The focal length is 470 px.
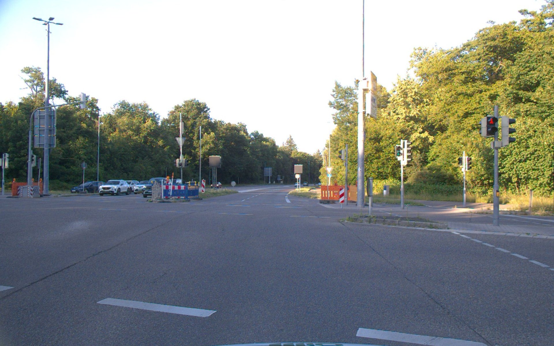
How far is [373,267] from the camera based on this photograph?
761cm

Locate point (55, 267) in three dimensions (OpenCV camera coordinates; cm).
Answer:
(-368, 151, 759)

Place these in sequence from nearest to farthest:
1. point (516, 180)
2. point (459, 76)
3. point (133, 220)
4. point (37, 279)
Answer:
point (37, 279) < point (133, 220) < point (516, 180) < point (459, 76)

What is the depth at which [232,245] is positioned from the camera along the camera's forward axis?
984 cm

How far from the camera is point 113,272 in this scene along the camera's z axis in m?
7.21

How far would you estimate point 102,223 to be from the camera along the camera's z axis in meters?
14.2

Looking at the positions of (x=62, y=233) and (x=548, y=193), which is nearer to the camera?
(x=62, y=233)

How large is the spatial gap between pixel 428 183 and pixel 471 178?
11.6 feet

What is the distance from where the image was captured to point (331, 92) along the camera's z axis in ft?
240

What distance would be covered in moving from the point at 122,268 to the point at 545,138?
32.8 metres

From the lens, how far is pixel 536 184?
34645mm

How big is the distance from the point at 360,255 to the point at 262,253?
6.07 feet

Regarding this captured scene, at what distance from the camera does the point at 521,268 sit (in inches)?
297

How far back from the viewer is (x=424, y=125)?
60631 mm

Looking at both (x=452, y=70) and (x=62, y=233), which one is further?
(x=452, y=70)

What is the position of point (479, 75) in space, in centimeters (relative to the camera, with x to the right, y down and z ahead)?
(1912, -874, 4492)

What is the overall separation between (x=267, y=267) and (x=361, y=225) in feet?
23.1

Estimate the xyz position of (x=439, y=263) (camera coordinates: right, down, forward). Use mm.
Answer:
(2685, 1527, 7947)

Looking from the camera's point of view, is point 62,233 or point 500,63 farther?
point 500,63

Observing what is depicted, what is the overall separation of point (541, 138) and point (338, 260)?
1175 inches

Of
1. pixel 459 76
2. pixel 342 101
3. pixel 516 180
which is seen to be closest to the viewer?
pixel 516 180

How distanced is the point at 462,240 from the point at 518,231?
2.47 m

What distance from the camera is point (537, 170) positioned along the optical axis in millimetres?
32982
